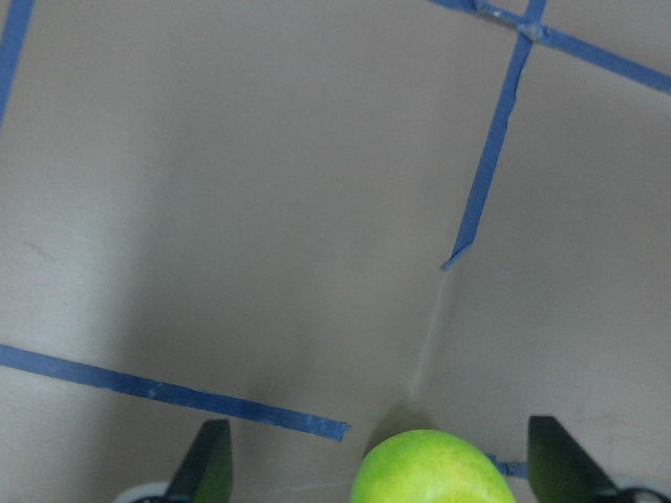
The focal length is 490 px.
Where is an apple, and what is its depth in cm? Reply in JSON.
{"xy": [417, 465], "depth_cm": 21.4}
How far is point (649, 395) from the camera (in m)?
0.286
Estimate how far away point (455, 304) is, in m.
0.266
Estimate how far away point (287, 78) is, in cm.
24.7
